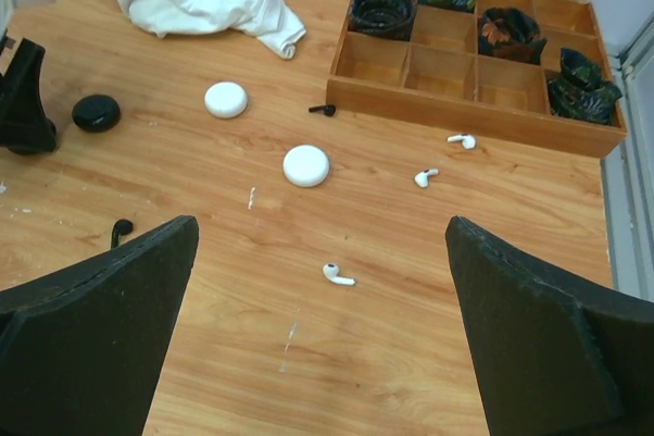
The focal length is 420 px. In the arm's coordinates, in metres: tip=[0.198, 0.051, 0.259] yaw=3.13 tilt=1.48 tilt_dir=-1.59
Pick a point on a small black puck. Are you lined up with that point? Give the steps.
Small black puck: at (97, 112)
Spot straight below the gripper: (306, 367)
Gap right in the picture ≈ -0.244 m
Gap up in the picture ≈ 0.253 m
Picture right, in the arm's axes = (cos(yaw), sin(yaw)) = (cos(3.13), sin(3.13)) = (-1.000, 0.012)
Picture up, in the arm's axes = (-sin(yaw), cos(yaw)) = (-0.012, -1.000)
Move = gap right × picture right + gap up × picture up = -0.244 × (-1.000, 0.012) + 0.253 × (-0.012, -1.000) = (0.241, -0.256) m
Target = tip + move = (0.198, 0.051) + (0.241, -0.256) = (0.439, -0.205) m
Length of the move = √(0.241² + (-0.256)²) = 0.352 m
Lined up (within 0.02 m)? 0.352 ≥ 0.02, so no
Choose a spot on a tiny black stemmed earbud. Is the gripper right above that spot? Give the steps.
Tiny black stemmed earbud: at (328, 110)
Spot straight below the gripper: (306, 367)
Gap right in the picture ≈ 0.015 m
Gap up in the picture ≈ 0.285 m
Picture right, in the arm's axes = (cos(yaw), sin(yaw)) = (cos(3.13), sin(3.13)) = (-1.000, 0.012)
Picture up, in the arm's axes = (-sin(yaw), cos(yaw)) = (-0.012, -1.000)
Move = gap right × picture right + gap up × picture up = 0.015 × (-1.000, 0.012) + 0.285 × (-0.012, -1.000) = (-0.018, -0.285) m
Target = tip + move = (0.198, 0.051) + (-0.018, -0.285) = (0.180, -0.234) m
Length of the move = √((-0.018)² + (-0.285)²) = 0.286 m
Lined up (within 0.02 m)? 0.286 ≥ 0.02, so no
